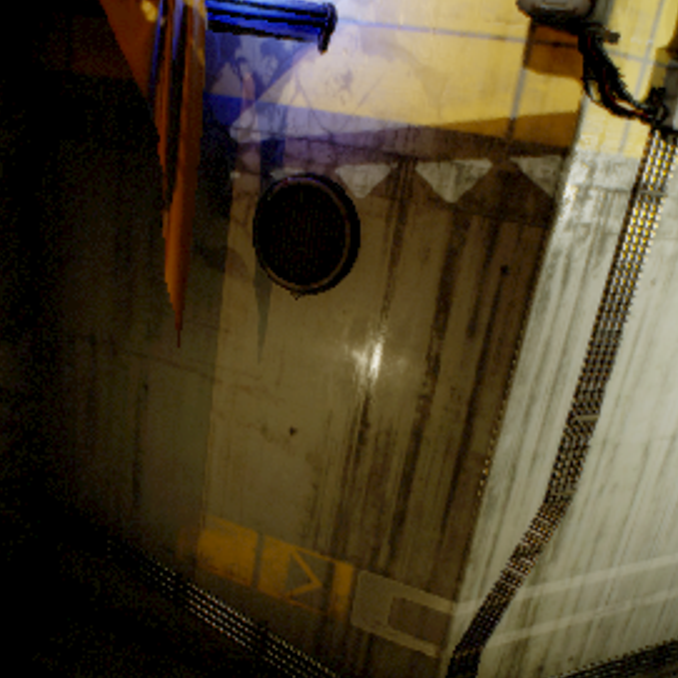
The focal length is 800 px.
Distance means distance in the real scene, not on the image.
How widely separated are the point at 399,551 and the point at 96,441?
2.95m

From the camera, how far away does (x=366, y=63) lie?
562 centimetres

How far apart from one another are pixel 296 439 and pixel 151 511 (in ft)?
5.60

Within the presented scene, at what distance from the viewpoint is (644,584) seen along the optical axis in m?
7.36

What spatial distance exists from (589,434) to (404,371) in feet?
5.07

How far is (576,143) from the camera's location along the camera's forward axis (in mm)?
5217

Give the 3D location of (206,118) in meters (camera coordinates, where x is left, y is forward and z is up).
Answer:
(0.98, 6.14, 1.55)

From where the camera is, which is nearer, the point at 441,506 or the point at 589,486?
the point at 441,506

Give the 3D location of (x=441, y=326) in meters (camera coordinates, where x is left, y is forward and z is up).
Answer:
(-0.71, 5.70, 0.05)

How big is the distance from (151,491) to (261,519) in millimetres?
1115

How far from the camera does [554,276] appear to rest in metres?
5.47

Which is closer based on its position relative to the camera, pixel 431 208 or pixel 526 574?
pixel 431 208

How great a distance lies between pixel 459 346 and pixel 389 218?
3.29 ft

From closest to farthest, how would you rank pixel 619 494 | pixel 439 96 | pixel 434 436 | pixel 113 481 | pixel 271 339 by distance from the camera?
pixel 439 96 < pixel 434 436 < pixel 271 339 < pixel 619 494 < pixel 113 481

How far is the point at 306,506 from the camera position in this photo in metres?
6.37

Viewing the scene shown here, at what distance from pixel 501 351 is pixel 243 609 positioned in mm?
3258

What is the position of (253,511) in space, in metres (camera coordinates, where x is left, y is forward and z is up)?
(0.73, 6.58, -1.48)

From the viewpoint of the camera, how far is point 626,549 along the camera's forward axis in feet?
23.0

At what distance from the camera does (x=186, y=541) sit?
692 centimetres

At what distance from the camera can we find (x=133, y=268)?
21.7 feet

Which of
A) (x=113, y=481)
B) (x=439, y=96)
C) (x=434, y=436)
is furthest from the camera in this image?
(x=113, y=481)

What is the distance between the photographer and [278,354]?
6237mm
